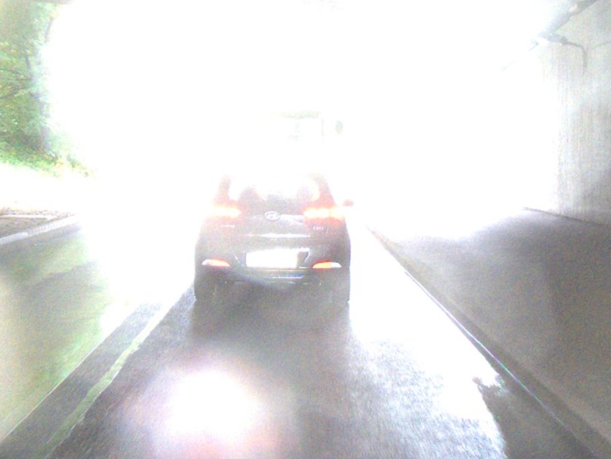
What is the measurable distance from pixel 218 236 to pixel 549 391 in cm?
512

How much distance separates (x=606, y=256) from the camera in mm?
16822

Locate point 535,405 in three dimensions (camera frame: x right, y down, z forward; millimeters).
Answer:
(1467, 1066, 7641)

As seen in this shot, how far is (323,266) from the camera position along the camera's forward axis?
484 inches

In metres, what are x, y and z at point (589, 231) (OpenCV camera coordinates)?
(5.39, 0.03, 22.55)

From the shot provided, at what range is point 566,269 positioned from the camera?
607 inches

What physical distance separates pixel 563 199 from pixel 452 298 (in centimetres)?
1717

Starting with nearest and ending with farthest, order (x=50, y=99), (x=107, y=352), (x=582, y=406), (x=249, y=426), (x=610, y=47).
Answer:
(x=582, y=406), (x=107, y=352), (x=249, y=426), (x=610, y=47), (x=50, y=99)

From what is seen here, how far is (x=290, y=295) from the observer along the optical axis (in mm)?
12256

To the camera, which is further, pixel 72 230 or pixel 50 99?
pixel 50 99

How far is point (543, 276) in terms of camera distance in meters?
14.5

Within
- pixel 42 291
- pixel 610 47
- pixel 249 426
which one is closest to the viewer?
pixel 249 426

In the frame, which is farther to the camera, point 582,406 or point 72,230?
point 72,230

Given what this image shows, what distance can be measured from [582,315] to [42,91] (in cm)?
2739

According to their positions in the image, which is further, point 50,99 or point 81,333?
point 50,99

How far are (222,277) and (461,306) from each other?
97.0 inches

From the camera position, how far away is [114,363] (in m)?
9.10

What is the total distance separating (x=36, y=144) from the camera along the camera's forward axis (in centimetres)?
4004

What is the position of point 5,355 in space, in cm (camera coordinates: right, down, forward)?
(-234, 93, 929)

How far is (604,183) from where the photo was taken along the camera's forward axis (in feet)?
82.4

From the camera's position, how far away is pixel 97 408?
7472 mm

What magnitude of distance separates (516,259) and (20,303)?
7291 mm

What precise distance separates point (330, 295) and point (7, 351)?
3.66 m
